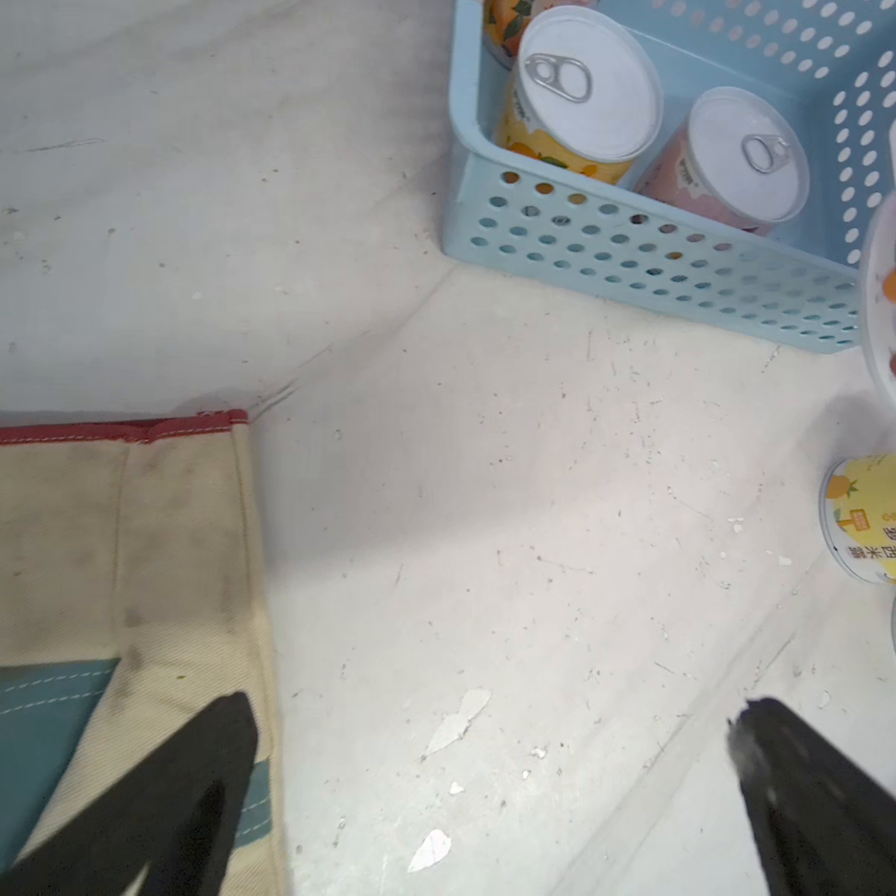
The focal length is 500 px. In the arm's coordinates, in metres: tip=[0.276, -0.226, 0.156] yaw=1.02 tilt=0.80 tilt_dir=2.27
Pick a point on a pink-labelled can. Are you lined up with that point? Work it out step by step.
Pink-labelled can: at (730, 169)
Where the gripper would land if it went straight down: (405, 654)
Error right in the picture: about 0.143 m
Error up in the picture: about 0.217 m
Picture right, in the arm's axes = (cos(yaw), sin(yaw)) = (cos(1.02), sin(1.02)) = (0.523, 0.852)
Picture up, in the arm's axes = (-sin(yaw), cos(yaw)) = (-0.852, 0.523)
Move = error right * picture right + error up * picture up = 0.143 * (0.523, 0.852) + 0.217 * (-0.852, 0.523) = (-0.110, 0.235) m
Goal = tip + move = (0.276, -0.226) + (-0.110, 0.235) = (0.166, 0.009) m
Distance to move = sqrt((-0.110)^2 + 0.235^2) = 0.259 m
Lined up (within 0.02 m)? 0.259 >= 0.02, so no
